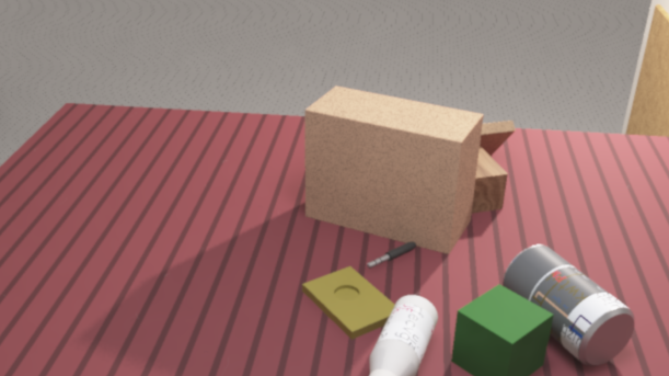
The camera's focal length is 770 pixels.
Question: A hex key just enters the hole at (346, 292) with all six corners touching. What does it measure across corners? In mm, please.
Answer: 27 millimetres

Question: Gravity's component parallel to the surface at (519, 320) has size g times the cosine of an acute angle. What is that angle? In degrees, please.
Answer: 90°

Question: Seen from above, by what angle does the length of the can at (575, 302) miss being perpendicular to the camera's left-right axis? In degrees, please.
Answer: 27°

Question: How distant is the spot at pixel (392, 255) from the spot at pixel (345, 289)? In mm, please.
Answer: 82 millimetres

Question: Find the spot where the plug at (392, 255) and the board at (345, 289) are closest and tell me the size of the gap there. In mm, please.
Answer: 20 millimetres

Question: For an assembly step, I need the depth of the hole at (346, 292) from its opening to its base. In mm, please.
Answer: 5 millimetres

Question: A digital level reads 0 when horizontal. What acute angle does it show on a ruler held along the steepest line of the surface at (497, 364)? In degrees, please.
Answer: 90°

